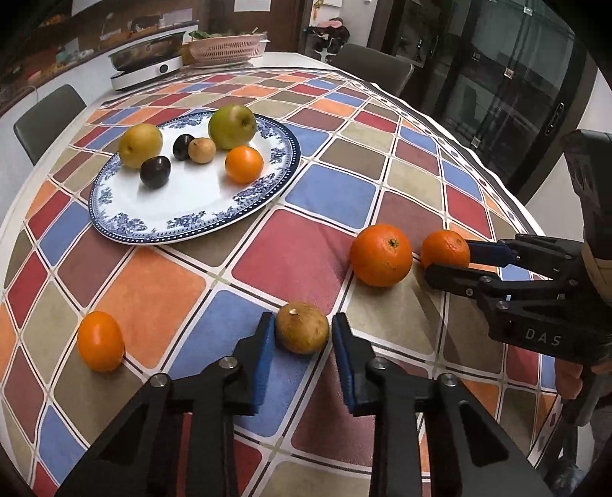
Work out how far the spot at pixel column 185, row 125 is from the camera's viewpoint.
23.5 centimetres
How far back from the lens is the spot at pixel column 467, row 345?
13.3 centimetres
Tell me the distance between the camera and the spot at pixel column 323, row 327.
11.3 centimetres
